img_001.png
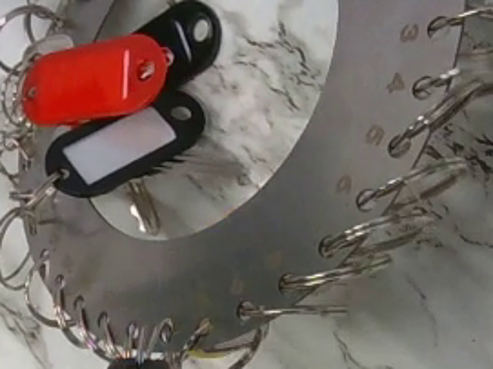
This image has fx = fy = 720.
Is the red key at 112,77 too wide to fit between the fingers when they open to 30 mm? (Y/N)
N
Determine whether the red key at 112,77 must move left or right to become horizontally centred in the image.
Right
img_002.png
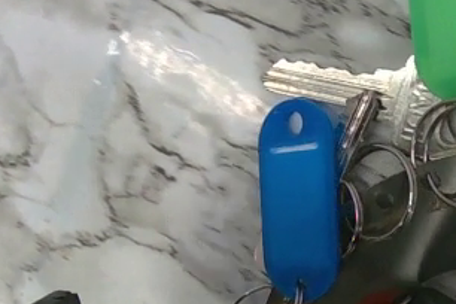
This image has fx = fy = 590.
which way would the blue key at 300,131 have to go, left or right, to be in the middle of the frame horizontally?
Left
